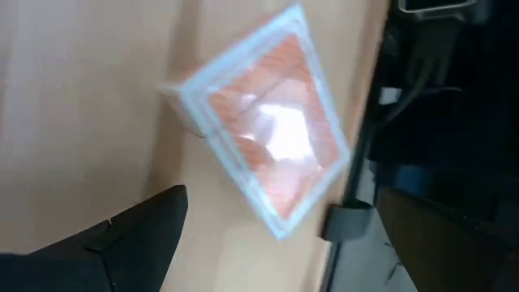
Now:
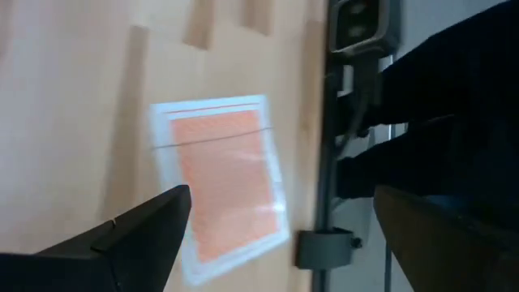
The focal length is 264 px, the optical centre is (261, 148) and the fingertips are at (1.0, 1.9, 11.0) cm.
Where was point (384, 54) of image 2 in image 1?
[465, 24]
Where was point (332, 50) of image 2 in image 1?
[402, 9]
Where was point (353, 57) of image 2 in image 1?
[426, 22]
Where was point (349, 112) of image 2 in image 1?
[402, 84]
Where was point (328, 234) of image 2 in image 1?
[352, 209]
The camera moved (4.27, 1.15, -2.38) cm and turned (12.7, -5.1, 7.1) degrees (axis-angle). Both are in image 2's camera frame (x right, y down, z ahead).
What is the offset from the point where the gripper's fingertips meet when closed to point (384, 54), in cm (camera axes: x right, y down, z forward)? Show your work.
Same point in image 1: (465, 24)
Lens distortion: small
Corrected for the turn = (465, 24) rotated by (-12.7, 5.1, -7.1) degrees = (471, 59)
Disparity in x = 471 - 384 = 87 px
Pixels from centre = 471 - 261 = 210 px
Depth = (focal length · move right - pixels from centre · move ahead) / disparity = (264 · 4.27 - 210 · (-2.38)) / 87 = (1127.28 - (-499.8)) / 87 = 1627.08 / 87 = 18.7 cm
Right of the camera ≈ 8.9 cm
Down from the camera ≈ -6.7 cm
Offset = (right, down, depth) - fingertips = (8.9, -6.7, 18.7) - (1.0, 1.9, 11.0) = (7.9, -8.6, 7.7) cm
Between the fingers? no
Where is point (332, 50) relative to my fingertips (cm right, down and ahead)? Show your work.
Same point in image 1: (402, 9)
Lens distortion: small
Corrected for the turn = (402, 9) rotated by (-12.7, 5.1, -7.1) degrees = (404, 56)
Disparity in x = 404 - 332 = 72 px
Pixels from centre = 404 - 261 = 143 px
Depth = (focal length · move right - pixels from centre · move ahead) / disparity = (264 · 4.27 - 143 · (-2.38)) / 72 = (1127.28 - (-340.34)) / 72 = 1467.62 / 72 = 20.4 cm
Right of the camera = (x - centre x) · depth / focal length = (332 - 261) · 20.4 / 264 = 5.5 cm
Down from the camera = (y - centre y) · depth / focal length = (50 - 148) · 20.4 / 264 = -7.6 cm
Offset = (right, down, depth) - fingertips = (5.5, -7.6, 20.4) - (1.0, 1.9, 11.0) = (4.5, -9.5, 9.4) cm
Between the fingers? no
